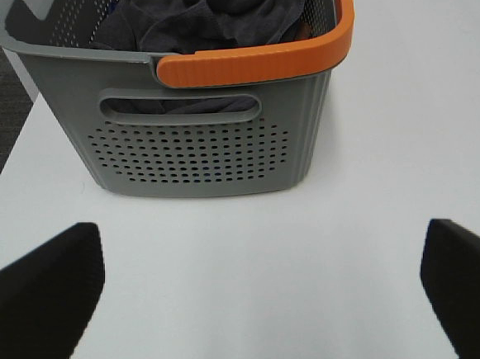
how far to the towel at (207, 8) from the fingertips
37.4 centimeters
